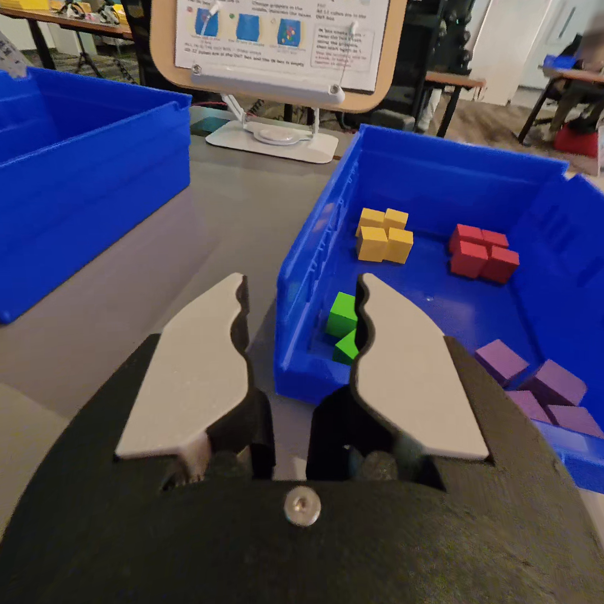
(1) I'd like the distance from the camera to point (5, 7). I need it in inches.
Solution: 88.4 in
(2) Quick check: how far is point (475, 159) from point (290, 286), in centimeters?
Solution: 29.7 cm
